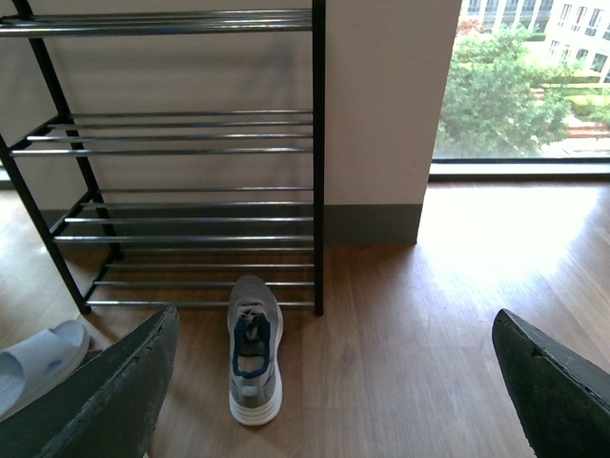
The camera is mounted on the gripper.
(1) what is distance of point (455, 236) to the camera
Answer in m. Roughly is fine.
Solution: ~1.02 m
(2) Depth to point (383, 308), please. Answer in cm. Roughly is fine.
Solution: ~81 cm
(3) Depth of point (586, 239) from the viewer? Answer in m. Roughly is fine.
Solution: ~1.00 m
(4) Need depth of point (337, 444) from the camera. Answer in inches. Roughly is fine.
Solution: ~23 in
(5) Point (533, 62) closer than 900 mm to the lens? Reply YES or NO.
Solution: NO
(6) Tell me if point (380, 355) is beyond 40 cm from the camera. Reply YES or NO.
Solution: YES
